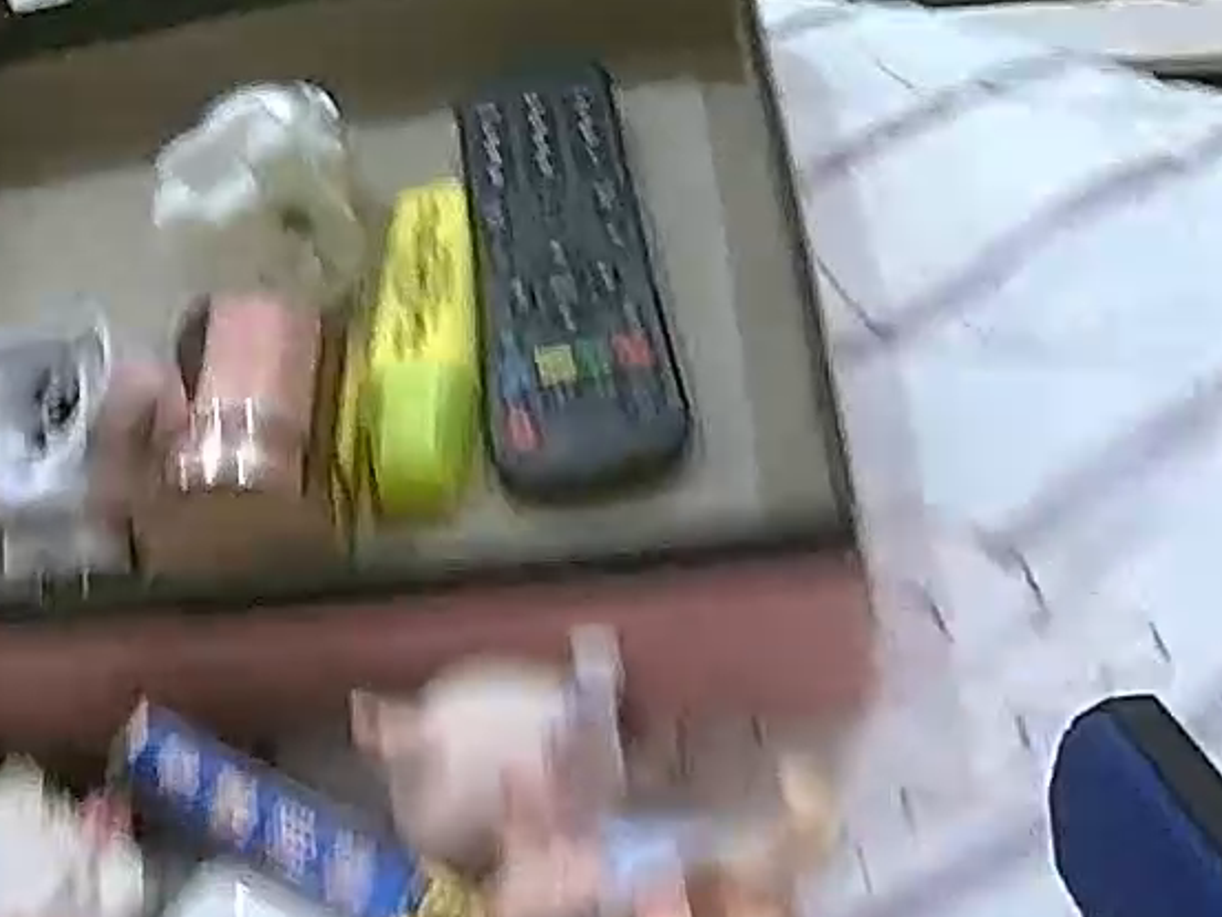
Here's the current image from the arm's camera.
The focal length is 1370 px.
Question: The black remote — how wide is it in reality?
Answer: 4.2 centimetres

Question: Tell me the distance between the camera and the yellow highlighter.
Answer: 32.2 centimetres

